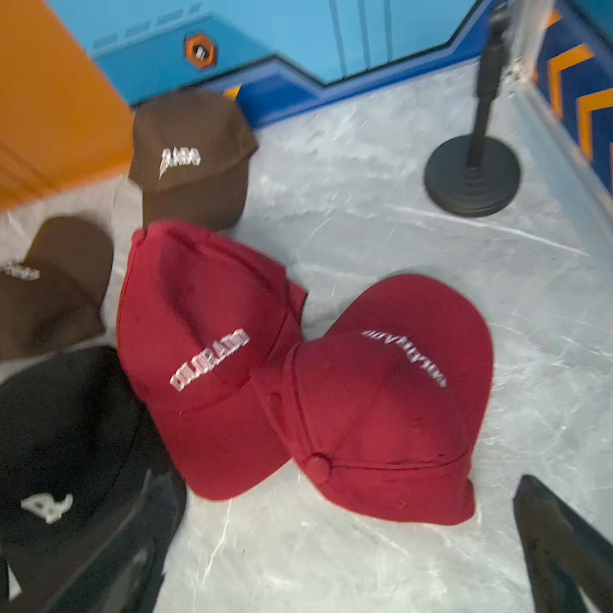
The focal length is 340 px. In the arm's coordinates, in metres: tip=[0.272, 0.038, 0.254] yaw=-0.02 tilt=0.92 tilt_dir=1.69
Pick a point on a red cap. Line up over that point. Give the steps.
Red cap: at (209, 303)
Where the gripper would land: (384, 484)
Gap right in the picture ≈ -0.158 m
Gap up in the picture ≈ 0.139 m
Picture right, in the arm's axes = (cos(yaw), sin(yaw)) = (cos(-0.02), sin(-0.02)) = (1.000, -0.020)
Picture up, in the arm's axes = (-sin(yaw), cos(yaw)) = (0.020, 1.000)
Move = gap right × picture right + gap up × picture up = -0.158 × (1.000, -0.020) + 0.139 × (0.020, 1.000) = (-0.155, 0.142) m
Target = tip + move = (0.272, 0.038) + (-0.155, 0.142) = (0.117, 0.180) m
Length of the move = √((-0.155)² + 0.142²) = 0.210 m
Lined up before the move (within 0.02 m)? 0.210 ≥ 0.02, so no
